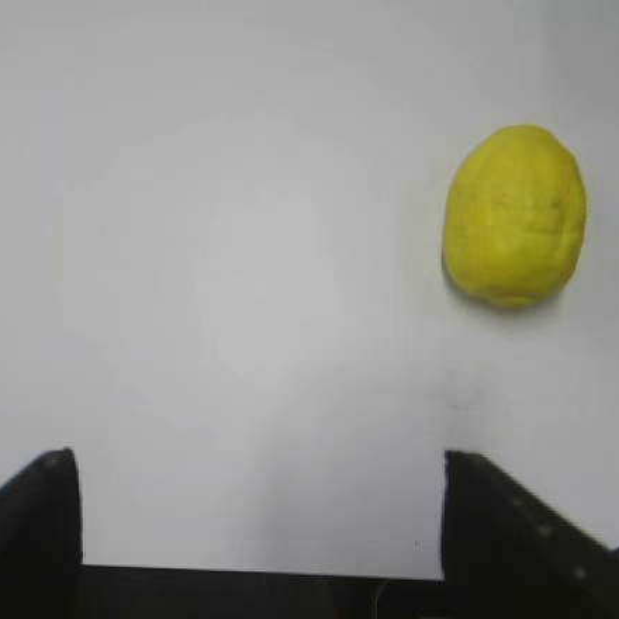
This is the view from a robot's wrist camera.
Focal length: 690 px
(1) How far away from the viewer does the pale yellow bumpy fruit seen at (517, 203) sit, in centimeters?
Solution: Roughly 27.8 centimeters
